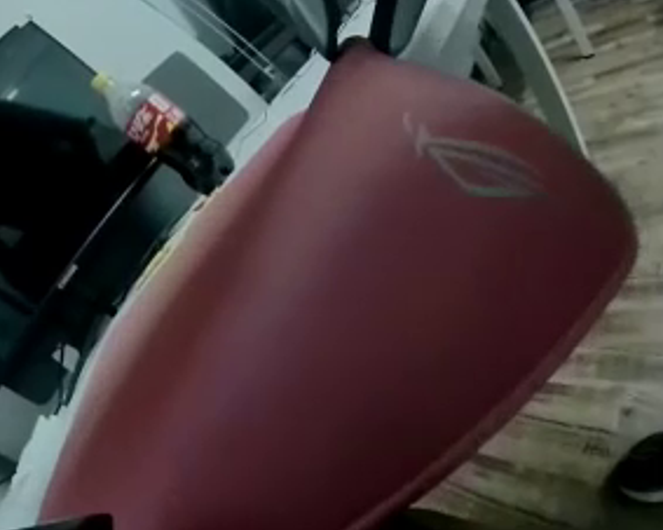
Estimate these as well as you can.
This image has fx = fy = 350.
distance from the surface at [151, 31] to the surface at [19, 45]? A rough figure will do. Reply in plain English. Somewhere around 0.63 m.
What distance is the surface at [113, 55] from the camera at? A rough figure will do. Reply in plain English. Somewhere near 0.87 m.
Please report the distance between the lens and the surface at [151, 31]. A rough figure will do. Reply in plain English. About 0.95 m from the camera.
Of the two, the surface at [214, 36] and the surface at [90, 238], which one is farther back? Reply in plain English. The surface at [214, 36] is more distant.
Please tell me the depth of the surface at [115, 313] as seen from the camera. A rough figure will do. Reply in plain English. About 0.57 m from the camera.
